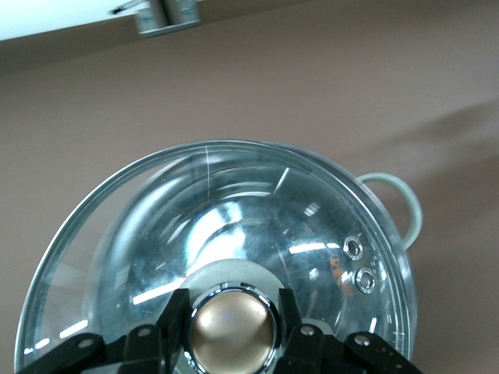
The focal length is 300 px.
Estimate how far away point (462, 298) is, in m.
0.358
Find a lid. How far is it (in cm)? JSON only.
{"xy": [274, 206], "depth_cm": 20.6}
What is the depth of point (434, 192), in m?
0.385
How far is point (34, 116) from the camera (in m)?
0.389
